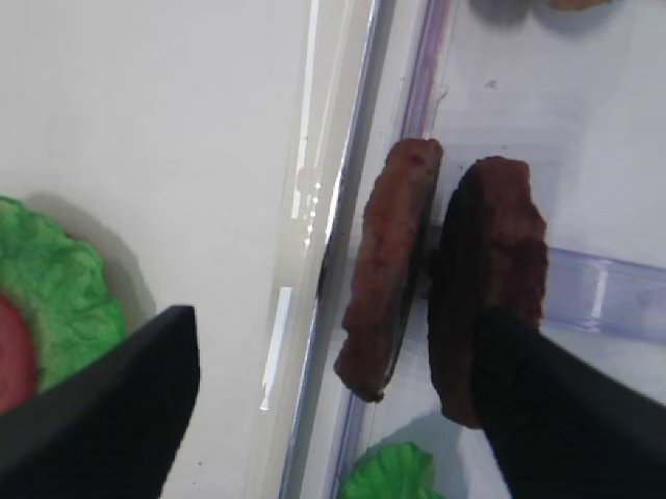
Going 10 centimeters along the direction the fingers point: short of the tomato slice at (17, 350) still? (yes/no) No
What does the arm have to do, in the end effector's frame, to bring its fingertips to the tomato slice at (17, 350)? Left 13.0 centimeters, down 5.4 centimeters, forward 7.3 centimeters
